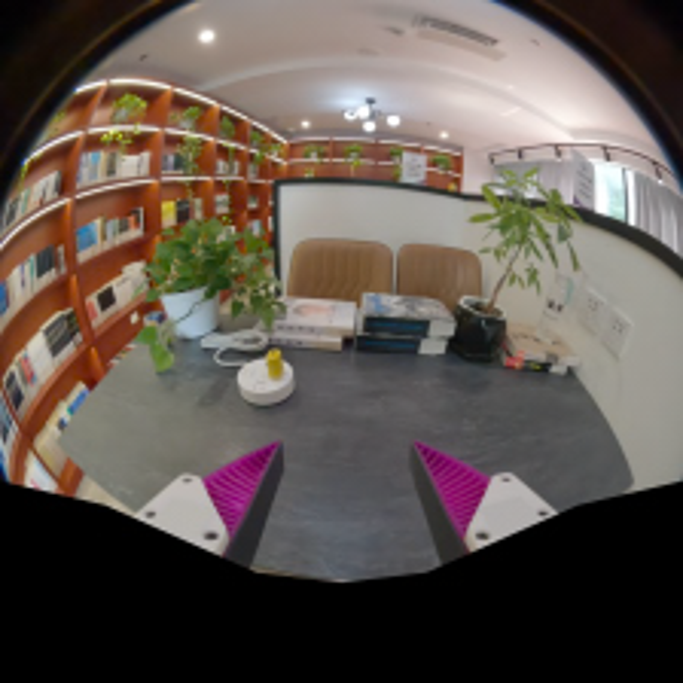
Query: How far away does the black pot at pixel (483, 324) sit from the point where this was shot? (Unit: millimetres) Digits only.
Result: 517
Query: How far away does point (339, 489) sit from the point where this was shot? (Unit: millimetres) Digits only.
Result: 301
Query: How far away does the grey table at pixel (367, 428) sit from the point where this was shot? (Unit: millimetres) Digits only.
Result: 395
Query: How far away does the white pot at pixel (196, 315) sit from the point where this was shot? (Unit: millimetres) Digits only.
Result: 583
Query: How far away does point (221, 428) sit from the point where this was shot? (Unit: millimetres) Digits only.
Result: 374
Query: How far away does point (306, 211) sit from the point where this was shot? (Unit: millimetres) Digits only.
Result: 1474
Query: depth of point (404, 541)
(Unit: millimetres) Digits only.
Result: 234
